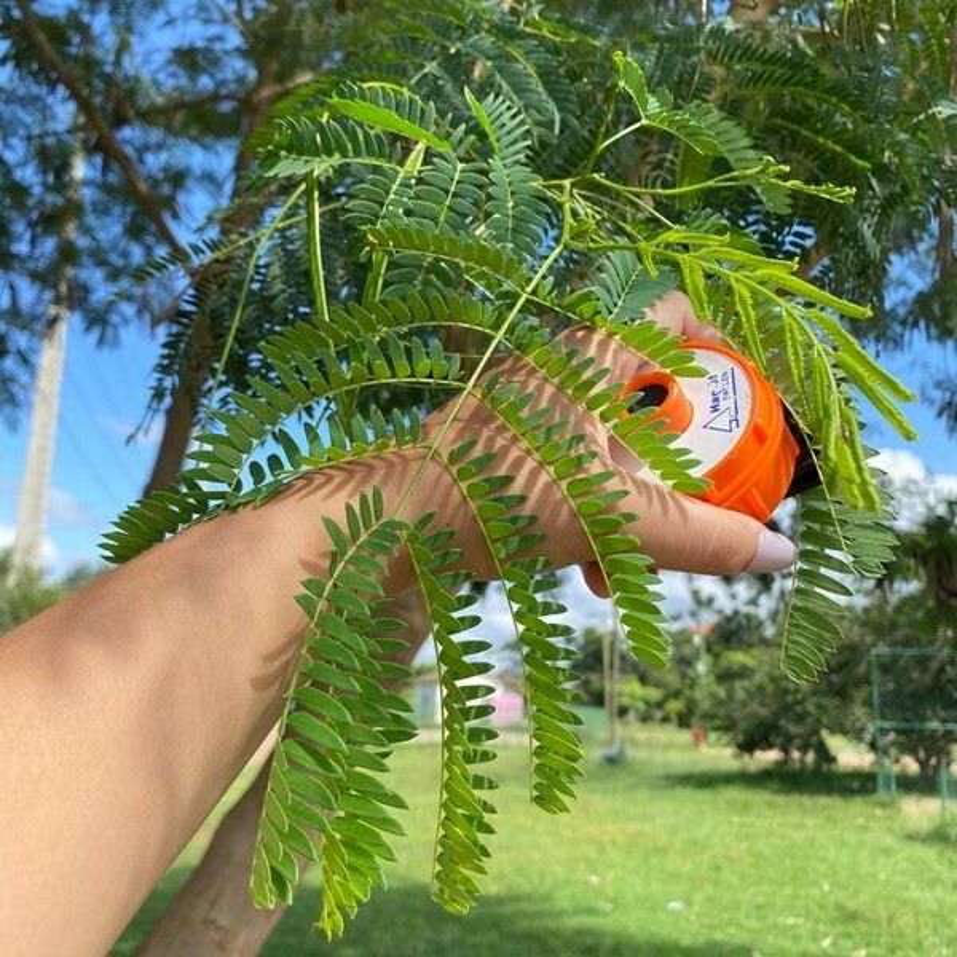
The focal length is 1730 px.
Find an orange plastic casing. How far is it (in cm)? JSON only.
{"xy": [745, 453], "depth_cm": 61.0}
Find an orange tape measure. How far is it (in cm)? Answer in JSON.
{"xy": [729, 429], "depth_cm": 60.8}
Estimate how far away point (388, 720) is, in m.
0.535
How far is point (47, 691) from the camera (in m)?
0.542
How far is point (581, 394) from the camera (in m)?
0.586
